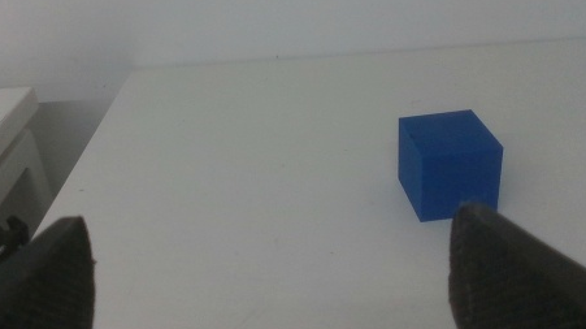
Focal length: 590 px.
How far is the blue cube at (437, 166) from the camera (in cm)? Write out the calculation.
Real size ≈ 7.2 cm
Edge pixels: (397, 171), (502, 159)
Size in the image = √((502 − 397)² + (171 − 159)²) = 106 px
Distance from the camera = focal length × real size / size in the image = 590 × 7.2 / 106 = 40.1 cm
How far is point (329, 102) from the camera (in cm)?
55.2
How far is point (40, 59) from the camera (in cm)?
66.9
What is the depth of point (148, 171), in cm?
47.8
